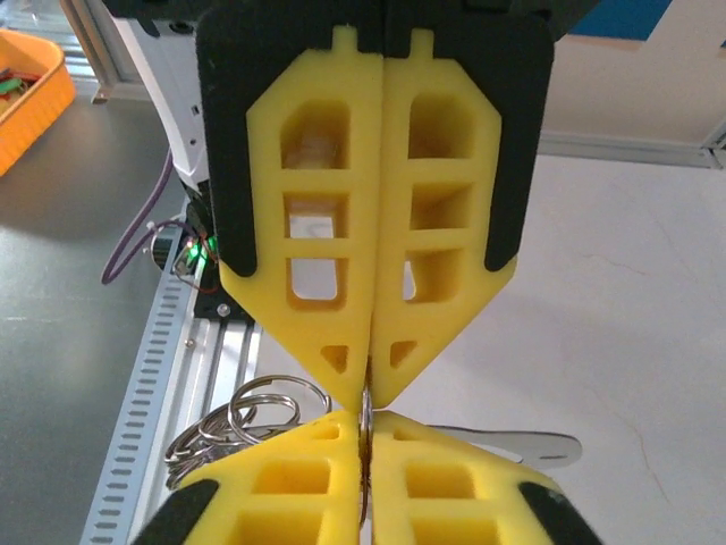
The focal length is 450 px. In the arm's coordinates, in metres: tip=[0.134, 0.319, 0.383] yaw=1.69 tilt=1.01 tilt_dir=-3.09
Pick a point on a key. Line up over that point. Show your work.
Key: at (365, 437)
Spot straight below the gripper: (367, 432)
Offset right in the image ≈ -0.001 m
Offset up in the image ≈ -0.003 m
Image right, in the arm's axes = (cos(yaw), sin(yaw)) = (cos(1.69), sin(1.69)) = (-0.119, 0.993)
Image up, in the arm's axes = (-sin(yaw), cos(yaw)) = (-0.993, -0.119)
Move = offset right × image right + offset up × image up = -0.001 × (-0.119, 0.993) + (-0.003) × (-0.993, -0.119) = (0.003, -0.001) m
Goal = tip + move = (0.134, 0.319) + (0.003, -0.001) = (0.137, 0.318) m
Distance to move = √(0.003² + (-0.001)²) = 0.003 m
Lined up to begin with (within 0.02 m)? 0.003 < 0.02, so yes
